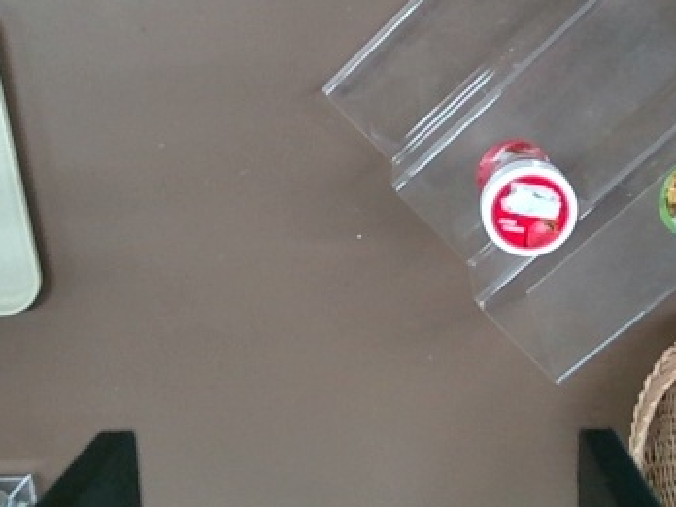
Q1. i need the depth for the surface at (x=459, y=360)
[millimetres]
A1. 635 millimetres

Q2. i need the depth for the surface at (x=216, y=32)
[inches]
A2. 22.3 inches

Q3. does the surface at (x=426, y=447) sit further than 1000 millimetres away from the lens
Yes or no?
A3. no

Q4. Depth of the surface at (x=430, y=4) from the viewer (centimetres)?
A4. 53.7 centimetres

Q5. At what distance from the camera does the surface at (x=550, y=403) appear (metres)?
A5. 0.639 metres

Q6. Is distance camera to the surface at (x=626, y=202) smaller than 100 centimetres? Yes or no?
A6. yes

